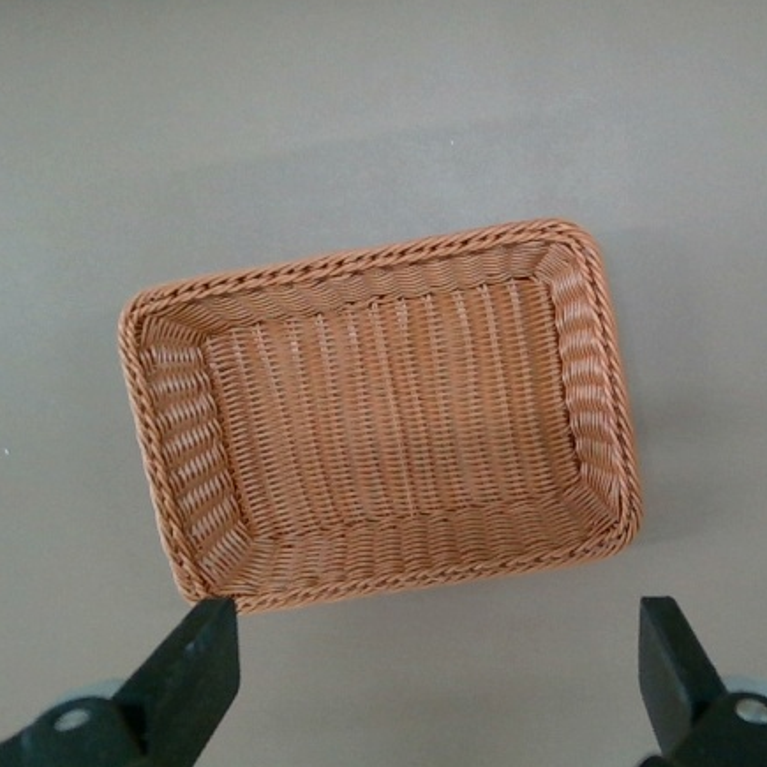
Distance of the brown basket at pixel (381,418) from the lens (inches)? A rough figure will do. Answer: roughly 21 in
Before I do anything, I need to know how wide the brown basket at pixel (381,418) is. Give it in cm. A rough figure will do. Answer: roughly 24 cm
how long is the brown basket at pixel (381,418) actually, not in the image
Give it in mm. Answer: roughly 344 mm
